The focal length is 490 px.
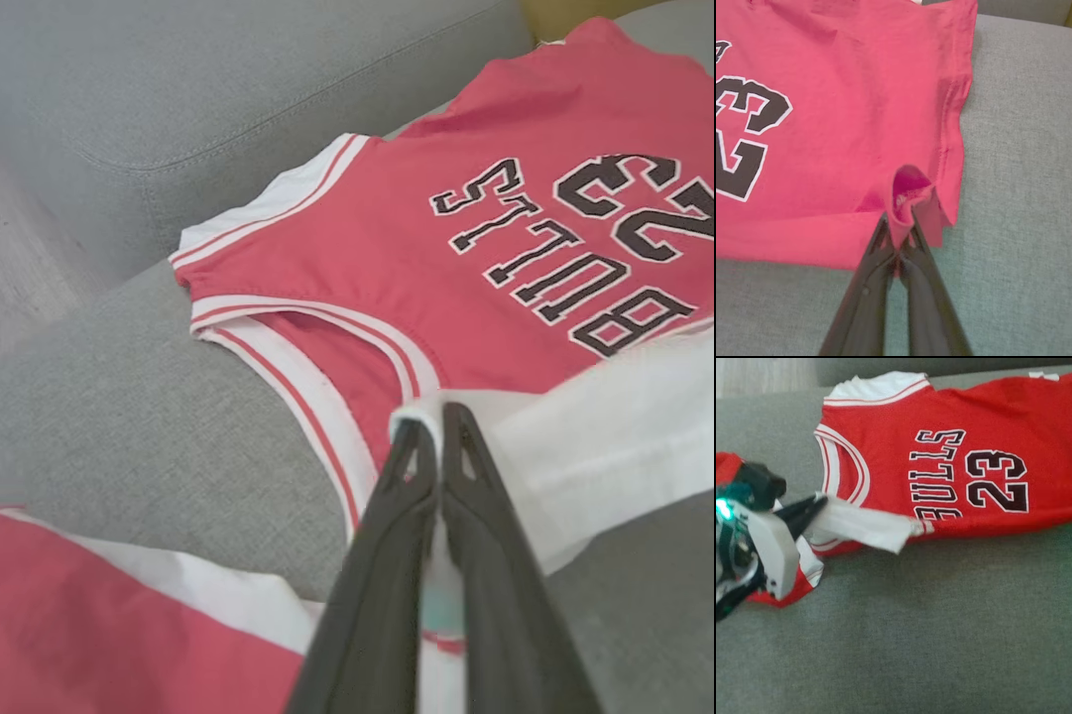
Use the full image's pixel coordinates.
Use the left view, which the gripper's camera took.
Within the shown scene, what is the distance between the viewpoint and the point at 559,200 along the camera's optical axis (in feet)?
0.91

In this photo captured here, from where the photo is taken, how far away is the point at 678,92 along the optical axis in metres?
0.32

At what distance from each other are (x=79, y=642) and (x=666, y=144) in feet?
1.29

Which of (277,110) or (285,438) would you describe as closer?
(285,438)

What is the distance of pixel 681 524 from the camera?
17.5 cm

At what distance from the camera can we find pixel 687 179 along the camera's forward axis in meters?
0.27

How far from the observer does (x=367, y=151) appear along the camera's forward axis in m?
0.34

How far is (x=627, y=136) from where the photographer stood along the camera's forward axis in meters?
0.30

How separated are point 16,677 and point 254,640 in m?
0.07

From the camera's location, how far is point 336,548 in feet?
0.63

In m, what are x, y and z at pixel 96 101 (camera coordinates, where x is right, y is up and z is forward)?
(-0.231, 0.229, 0.475)

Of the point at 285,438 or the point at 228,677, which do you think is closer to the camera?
the point at 228,677

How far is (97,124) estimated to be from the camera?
46.5 cm

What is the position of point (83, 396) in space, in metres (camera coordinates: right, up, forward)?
(-0.136, -0.020, 0.265)

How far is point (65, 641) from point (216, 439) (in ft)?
0.31

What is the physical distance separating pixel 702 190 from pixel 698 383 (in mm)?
224

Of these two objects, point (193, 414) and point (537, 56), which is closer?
point (193, 414)
